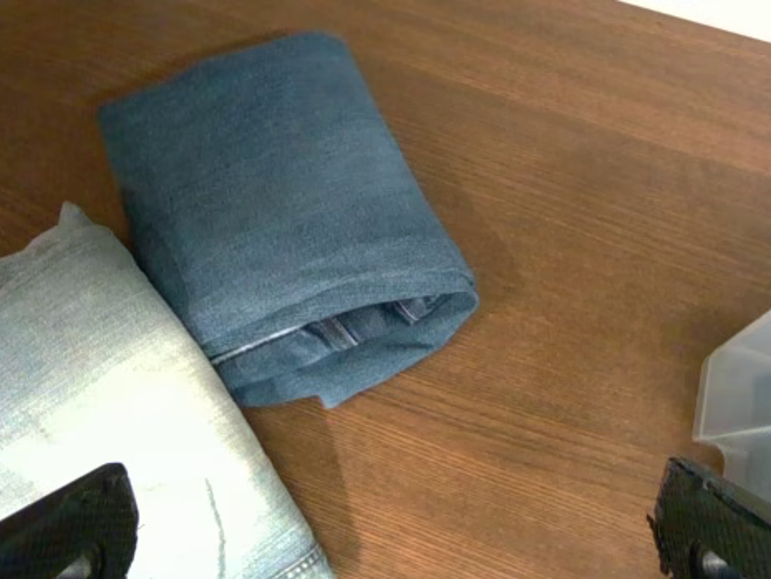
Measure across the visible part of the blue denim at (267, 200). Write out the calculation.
Actual size ≈ 25.0 cm
Edges: (193, 67), (370, 386)
Size in the image = √((370 - 193)² + (386 - 67)²) = 365 px
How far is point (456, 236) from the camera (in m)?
0.39
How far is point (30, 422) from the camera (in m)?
0.28
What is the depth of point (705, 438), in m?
0.33
